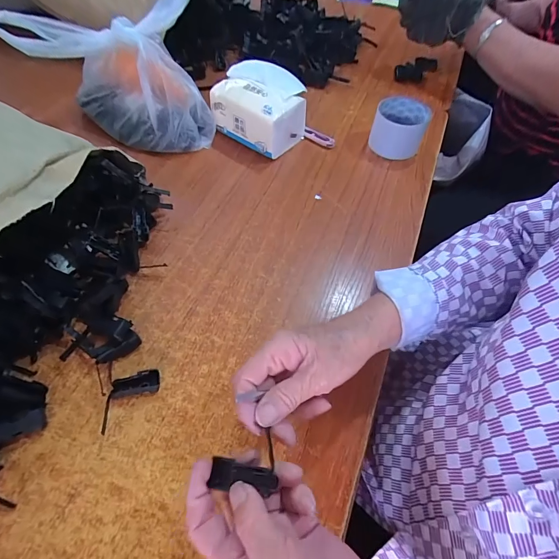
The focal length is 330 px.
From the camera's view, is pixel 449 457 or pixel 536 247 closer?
pixel 449 457

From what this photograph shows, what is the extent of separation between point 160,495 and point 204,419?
0.229 feet

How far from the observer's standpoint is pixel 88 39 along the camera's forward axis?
46.5 centimetres

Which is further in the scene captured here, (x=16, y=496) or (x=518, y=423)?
(x=16, y=496)

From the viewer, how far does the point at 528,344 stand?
21.2 centimetres

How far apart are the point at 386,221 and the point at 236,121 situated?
0.919 ft

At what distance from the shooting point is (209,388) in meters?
0.344

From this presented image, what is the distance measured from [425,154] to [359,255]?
247 mm

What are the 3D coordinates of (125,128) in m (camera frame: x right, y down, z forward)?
(-0.246, -0.241, 0.532)

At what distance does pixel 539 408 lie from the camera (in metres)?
0.200

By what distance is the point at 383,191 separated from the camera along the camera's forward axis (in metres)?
0.508

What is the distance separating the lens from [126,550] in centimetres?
27.0

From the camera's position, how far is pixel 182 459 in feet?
1.013

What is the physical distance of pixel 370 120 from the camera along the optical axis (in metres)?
0.611

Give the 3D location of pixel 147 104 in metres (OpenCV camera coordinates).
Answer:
(-0.199, -0.265, 0.503)

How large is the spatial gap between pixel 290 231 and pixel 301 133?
0.198 m

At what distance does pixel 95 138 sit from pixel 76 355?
1.252 feet

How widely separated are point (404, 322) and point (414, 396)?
0.382 ft

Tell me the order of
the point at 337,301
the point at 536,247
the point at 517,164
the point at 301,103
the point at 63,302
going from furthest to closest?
the point at 517,164, the point at 301,103, the point at 337,301, the point at 63,302, the point at 536,247

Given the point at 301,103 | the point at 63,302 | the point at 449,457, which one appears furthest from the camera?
the point at 301,103

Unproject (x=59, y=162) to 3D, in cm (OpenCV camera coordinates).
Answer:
(-24.9, -13.3, 37.8)

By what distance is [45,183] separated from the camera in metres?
0.358

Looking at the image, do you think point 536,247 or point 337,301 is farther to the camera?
point 337,301
